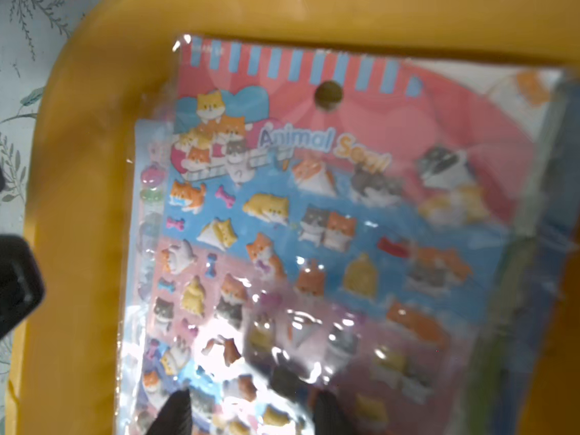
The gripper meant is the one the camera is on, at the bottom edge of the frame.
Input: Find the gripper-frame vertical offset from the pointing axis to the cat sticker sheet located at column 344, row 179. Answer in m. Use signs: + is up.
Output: 0.055
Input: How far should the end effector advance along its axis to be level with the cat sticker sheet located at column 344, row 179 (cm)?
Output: 2.4
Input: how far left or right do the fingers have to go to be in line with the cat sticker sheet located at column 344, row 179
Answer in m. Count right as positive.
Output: 0.023
